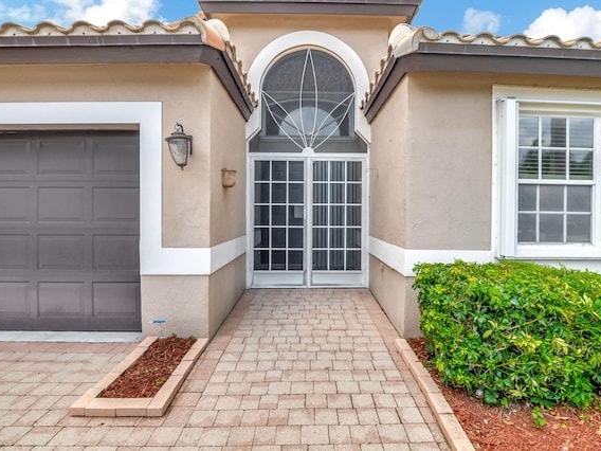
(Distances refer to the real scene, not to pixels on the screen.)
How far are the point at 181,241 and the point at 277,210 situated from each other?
322 cm

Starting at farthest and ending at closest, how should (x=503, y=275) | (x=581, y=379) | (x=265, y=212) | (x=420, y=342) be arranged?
(x=265, y=212), (x=420, y=342), (x=503, y=275), (x=581, y=379)

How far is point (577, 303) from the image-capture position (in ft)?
9.79

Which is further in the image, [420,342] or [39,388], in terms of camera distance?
[420,342]

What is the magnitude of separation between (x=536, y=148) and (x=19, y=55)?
7183mm

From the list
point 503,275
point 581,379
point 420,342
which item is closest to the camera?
point 581,379

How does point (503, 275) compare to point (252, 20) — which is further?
point (252, 20)

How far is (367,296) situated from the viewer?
6.75 m

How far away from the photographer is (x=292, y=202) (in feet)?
25.0

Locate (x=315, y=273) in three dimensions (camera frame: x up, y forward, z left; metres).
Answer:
(-1.09, 7.59, -0.35)

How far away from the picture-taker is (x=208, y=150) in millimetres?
4652

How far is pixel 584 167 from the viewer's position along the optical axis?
479cm

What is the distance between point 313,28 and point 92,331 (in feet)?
24.5

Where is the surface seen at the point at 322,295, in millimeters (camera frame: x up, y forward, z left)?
(-1444, 6880, -452)

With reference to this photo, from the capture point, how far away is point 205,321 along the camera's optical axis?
468cm

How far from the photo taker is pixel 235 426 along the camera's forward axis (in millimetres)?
3010

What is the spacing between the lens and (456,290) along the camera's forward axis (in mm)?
3387

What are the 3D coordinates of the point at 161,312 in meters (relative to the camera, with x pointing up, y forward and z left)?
(-1.20, 4.69, 1.91)

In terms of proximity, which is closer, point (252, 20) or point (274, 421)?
point (274, 421)

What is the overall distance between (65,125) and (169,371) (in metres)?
3.68

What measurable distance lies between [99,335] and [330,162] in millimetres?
5362

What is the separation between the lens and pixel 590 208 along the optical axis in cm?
482

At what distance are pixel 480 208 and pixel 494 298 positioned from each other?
1.98 meters
